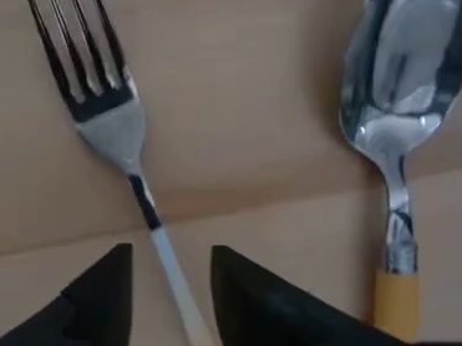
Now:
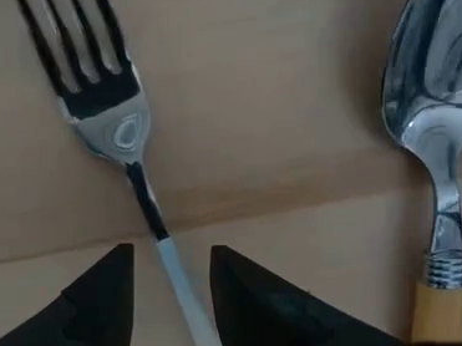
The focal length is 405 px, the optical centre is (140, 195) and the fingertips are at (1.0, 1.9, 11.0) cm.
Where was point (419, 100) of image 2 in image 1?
[367, 109]
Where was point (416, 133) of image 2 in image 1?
[368, 139]
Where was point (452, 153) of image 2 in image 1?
[402, 160]
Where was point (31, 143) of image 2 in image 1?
[40, 145]
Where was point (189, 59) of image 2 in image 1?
[179, 73]
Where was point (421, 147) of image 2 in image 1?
[373, 152]
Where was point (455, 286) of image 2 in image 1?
[406, 273]
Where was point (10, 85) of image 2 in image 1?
[23, 93]
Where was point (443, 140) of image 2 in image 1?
[392, 146]
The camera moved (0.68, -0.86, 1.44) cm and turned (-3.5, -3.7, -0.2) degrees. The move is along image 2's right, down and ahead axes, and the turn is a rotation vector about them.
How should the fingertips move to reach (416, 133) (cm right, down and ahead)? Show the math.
Same point in image 1: (368, 139)
Lens distortion: small
With the camera's turn undone = (368, 139) rotated by (3.5, 3.7, 0.2) degrees = (407, 112)
Parallax in y = 112 - 133 = -21 px
Pixels from centre = 112 - 195 = -83 px
Depth = (focal length * move down - pixels from centre * move ahead) / parallax = (405 * (-0.86) - (-83) * 1.44) / (-21) = (-348.3 - (-119.52)) / (-21) = -228.78 / (-21) = 10.9 cm
Right of the camera = (x - centre x) * depth / focal length = (416 - 140) * 10.9 / 405 = 7.4 cm
Down from the camera = (y - centre y) * depth / focal length = (133 - 195) * 10.9 / 405 = -1.7 cm
Offset = (right, down, depth) - fingertips = (7.4, -1.7, 10.9) - (1.0, 1.9, 11.0) = (6.4, -3.6, -0.1) cm
Would the fingertips close on that exact spot? no
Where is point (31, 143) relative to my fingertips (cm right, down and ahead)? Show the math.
Same point in image 1: (40, 145)
Lens distortion: small
With the camera's turn undone = (40, 145) rotated by (3.5, 3.7, 0.2) degrees = (67, 120)
Parallax in x = 67 - 31 = 36 px
Pixels from centre = 67 - 140 = -73 px
Depth = (focal length * move right - pixels from centre * move ahead) / parallax = (405 * 0.68 - (-73) * 1.44) / 36 = (275.4 - (-105.12)) / 36 = 380.52 / 36 = 10.6 cm
Right of the camera = (x - centre x) * depth / focal length = (31 - 140) * 10.6 / 405 = -2.9 cm
Down from the camera = (y - centre y) * depth / focal length = (143 - 195) * 10.6 / 405 = -1.4 cm
Offset = (right, down, depth) - fingertips = (-2.9, -1.4, 10.6) - (1.0, 1.9, 11.0) = (-3.9, -3.3, -0.4) cm
Would the fingertips close on that exact spot? no
